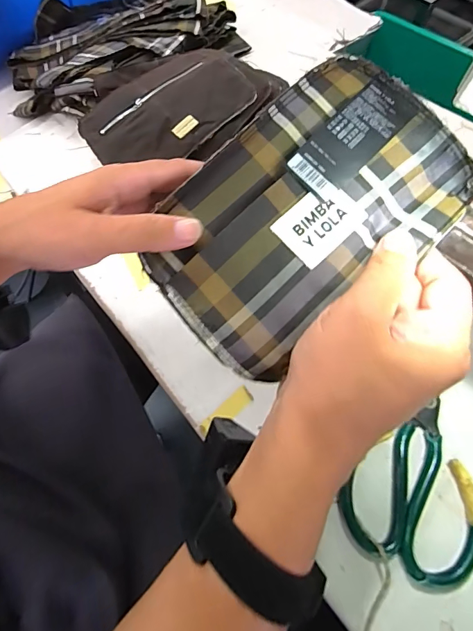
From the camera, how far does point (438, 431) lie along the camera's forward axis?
0.360m

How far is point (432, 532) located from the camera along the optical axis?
1.133ft

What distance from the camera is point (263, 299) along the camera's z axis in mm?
234

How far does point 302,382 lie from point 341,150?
0.456 feet

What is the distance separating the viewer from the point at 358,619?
330 millimetres

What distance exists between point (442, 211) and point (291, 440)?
161mm

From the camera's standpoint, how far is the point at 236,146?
22.9 centimetres

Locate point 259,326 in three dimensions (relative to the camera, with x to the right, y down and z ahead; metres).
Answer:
(0.011, 0.002, 0.234)

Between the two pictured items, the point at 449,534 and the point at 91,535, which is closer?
the point at 449,534

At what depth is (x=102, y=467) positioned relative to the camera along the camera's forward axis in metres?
0.468

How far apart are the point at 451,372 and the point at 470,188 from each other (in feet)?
0.367

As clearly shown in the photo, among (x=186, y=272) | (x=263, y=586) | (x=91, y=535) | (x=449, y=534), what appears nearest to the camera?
(x=263, y=586)

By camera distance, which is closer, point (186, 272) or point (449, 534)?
point (186, 272)

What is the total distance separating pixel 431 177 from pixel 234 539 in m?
0.232

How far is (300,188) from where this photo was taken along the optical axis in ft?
0.771

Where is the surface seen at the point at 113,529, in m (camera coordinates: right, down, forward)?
(-0.133, 0.211, 0.441)

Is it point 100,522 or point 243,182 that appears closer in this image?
point 243,182

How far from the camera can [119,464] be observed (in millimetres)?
474

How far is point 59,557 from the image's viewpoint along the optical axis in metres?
0.393

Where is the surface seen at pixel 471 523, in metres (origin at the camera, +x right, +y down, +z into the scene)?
(0.163, 0.139, 0.343)

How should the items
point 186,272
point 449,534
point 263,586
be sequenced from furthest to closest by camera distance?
point 449,534, point 186,272, point 263,586

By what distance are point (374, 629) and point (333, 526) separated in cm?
5.7

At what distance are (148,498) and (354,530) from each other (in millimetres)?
223
